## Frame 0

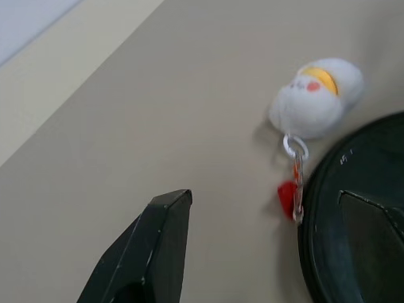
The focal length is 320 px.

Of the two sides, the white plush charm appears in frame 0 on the right.
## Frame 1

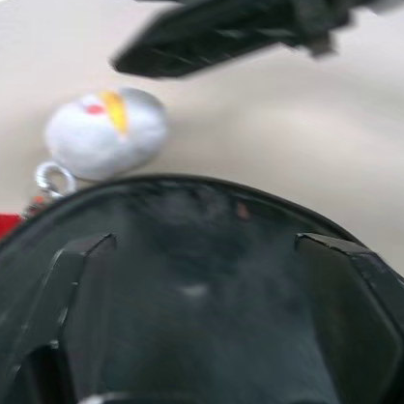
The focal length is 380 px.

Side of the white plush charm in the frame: left.
